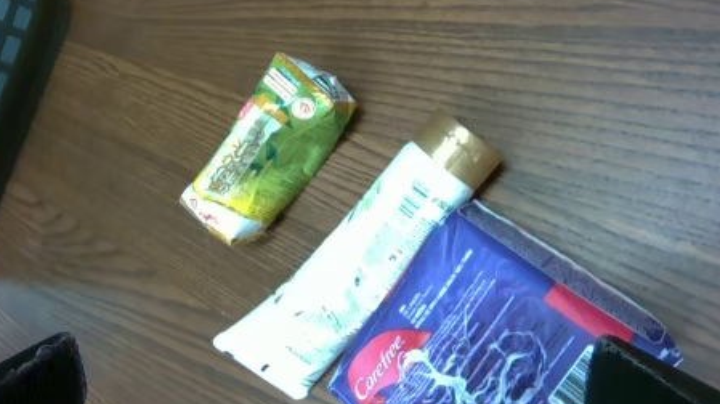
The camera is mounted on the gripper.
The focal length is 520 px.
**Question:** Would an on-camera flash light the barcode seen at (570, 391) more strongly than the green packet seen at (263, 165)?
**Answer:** Yes.

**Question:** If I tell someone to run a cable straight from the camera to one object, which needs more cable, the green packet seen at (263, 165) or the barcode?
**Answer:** The green packet.

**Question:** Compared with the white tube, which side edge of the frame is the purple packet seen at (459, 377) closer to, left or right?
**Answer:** Right.

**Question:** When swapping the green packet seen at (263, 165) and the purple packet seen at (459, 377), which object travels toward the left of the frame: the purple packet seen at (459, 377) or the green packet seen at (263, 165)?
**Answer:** The purple packet.

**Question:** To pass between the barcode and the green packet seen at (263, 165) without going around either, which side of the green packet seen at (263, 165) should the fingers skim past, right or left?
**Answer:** Right.

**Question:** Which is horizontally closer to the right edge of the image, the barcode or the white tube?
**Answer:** The barcode.

